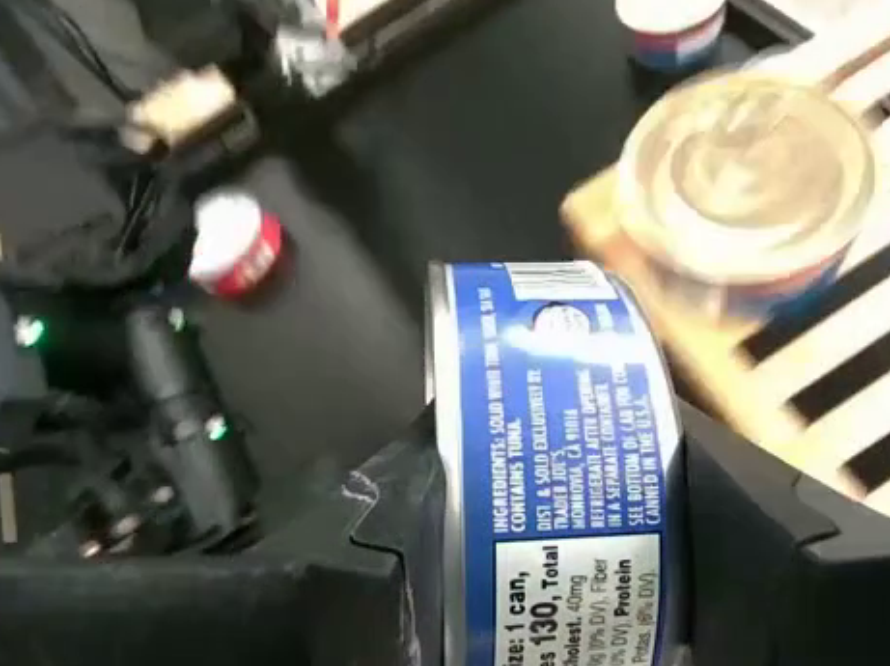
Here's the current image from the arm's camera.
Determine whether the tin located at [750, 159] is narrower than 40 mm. no
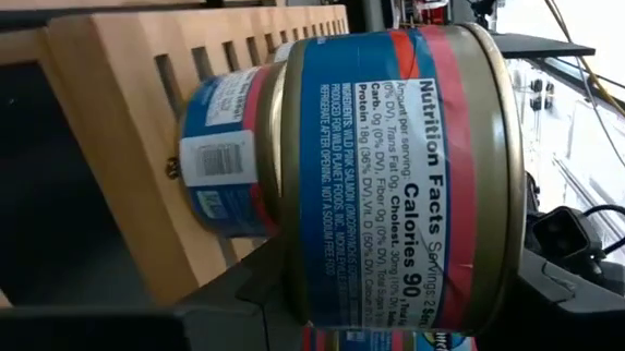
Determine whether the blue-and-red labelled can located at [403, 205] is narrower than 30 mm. no
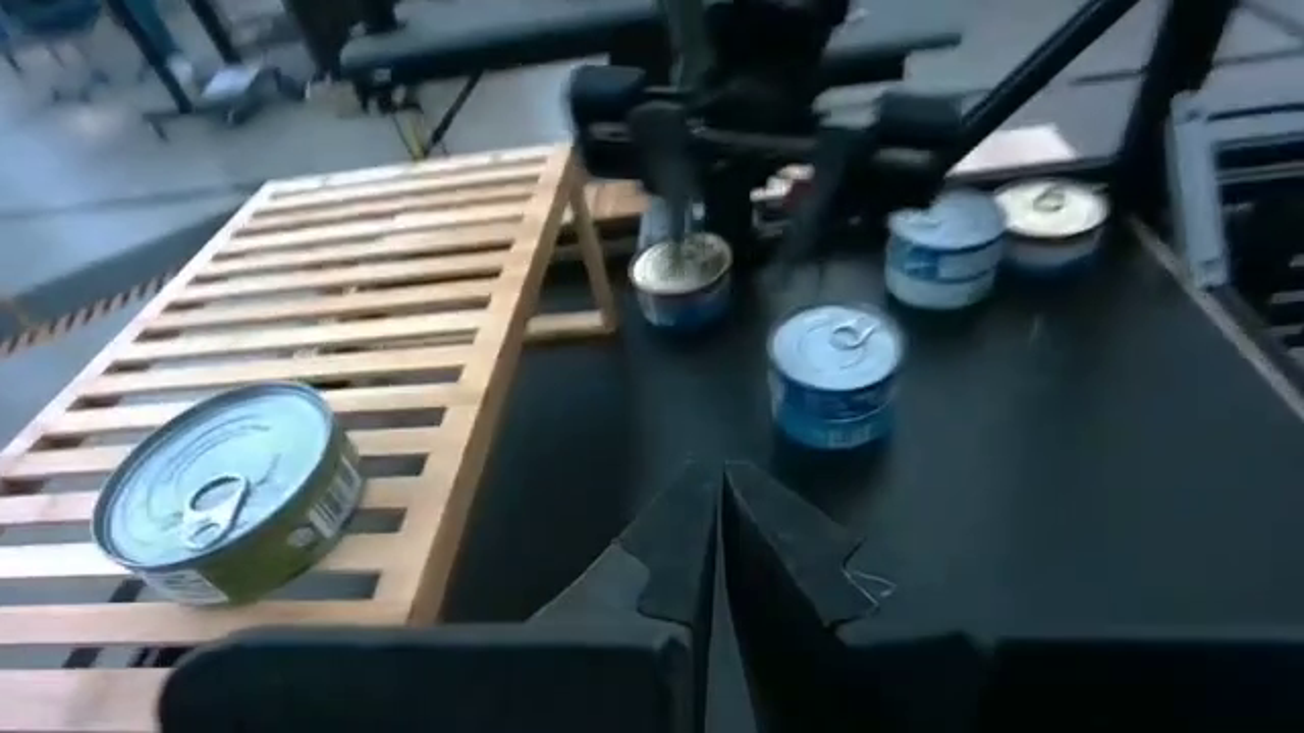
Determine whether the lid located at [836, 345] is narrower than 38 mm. no
